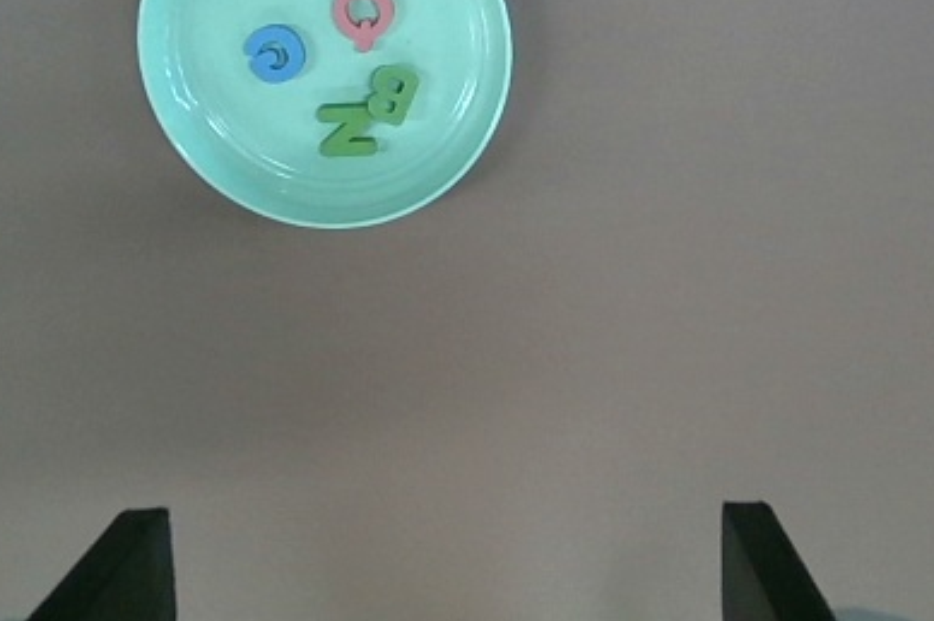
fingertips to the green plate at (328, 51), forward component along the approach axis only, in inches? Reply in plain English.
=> The along-axis distance from the fingertips to the green plate at (328, 51) works out to 14.6 inches.
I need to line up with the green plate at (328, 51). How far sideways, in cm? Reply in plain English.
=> The left-right offset of the green plate at (328, 51) with respect to the end effector is 8.6 centimeters to the left.
